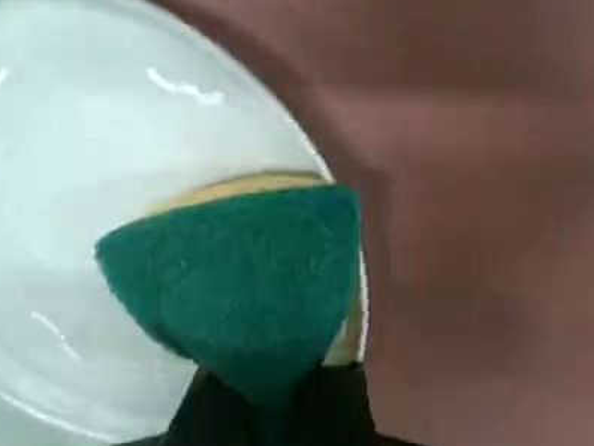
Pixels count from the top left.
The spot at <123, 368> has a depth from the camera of 21 centimetres.
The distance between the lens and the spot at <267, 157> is 16 centimetres.
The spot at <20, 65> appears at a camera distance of 17 centimetres.
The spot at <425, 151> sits 16 centimetres from the camera.
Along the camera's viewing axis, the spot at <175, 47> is 15 centimetres out.
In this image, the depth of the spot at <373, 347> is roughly 19 centimetres.
